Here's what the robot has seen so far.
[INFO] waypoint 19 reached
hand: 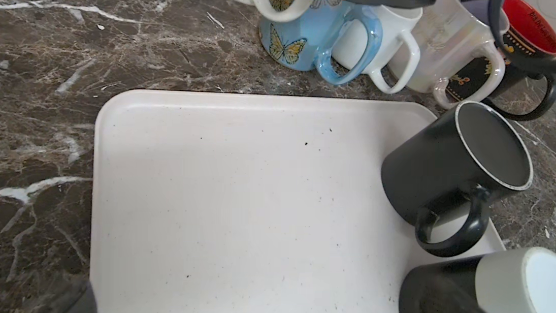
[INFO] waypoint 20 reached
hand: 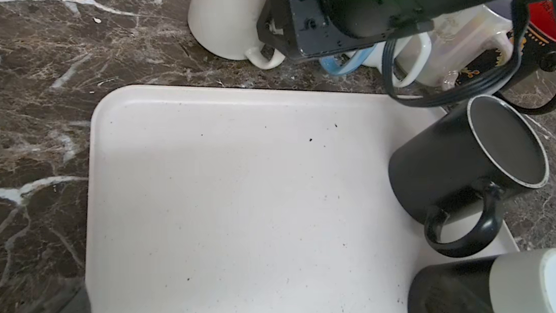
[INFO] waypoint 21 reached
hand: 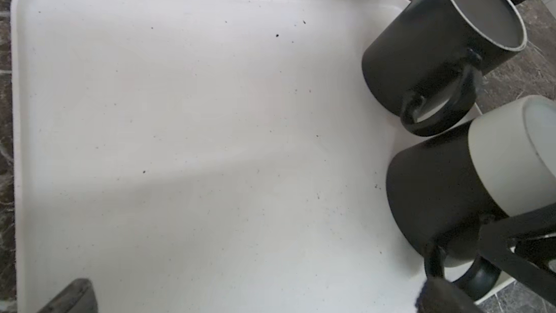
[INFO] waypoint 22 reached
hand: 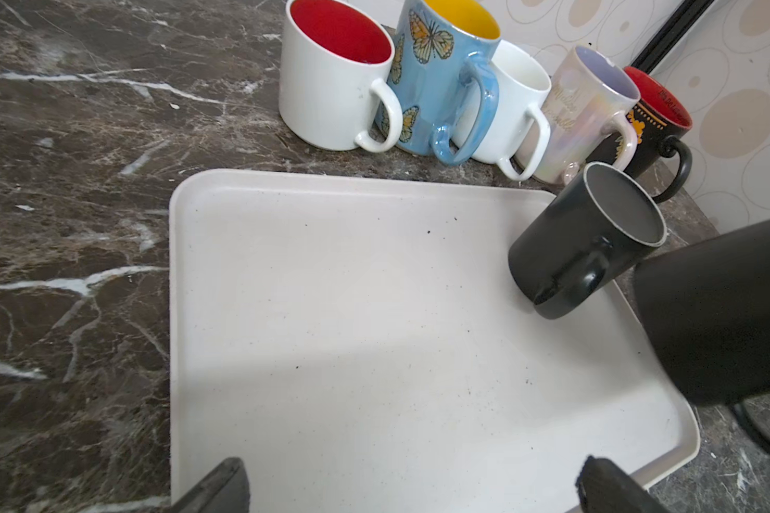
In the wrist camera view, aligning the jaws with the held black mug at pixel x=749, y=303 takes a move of 158 mm right and 6 mm up.
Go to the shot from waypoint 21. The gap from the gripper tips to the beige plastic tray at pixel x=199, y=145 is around 136 mm.
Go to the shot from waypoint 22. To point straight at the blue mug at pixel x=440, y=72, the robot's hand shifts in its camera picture up.
